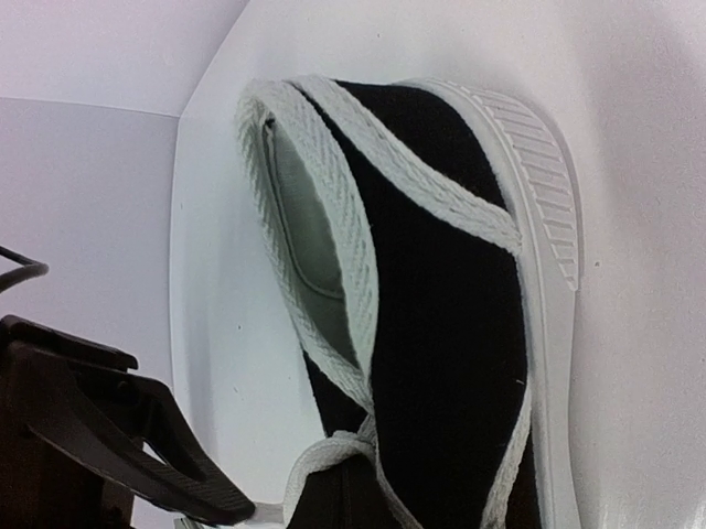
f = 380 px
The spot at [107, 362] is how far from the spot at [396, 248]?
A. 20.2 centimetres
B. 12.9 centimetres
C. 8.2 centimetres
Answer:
B
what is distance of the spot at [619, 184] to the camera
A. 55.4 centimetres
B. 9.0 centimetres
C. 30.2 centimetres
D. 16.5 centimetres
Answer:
B
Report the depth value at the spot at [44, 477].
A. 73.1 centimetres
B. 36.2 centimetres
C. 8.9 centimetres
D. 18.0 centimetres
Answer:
C
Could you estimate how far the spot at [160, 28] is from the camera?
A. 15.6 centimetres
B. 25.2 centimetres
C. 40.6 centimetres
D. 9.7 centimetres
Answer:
C
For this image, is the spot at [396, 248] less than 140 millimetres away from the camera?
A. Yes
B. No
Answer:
A
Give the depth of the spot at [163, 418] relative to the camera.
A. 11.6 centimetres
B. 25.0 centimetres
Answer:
A
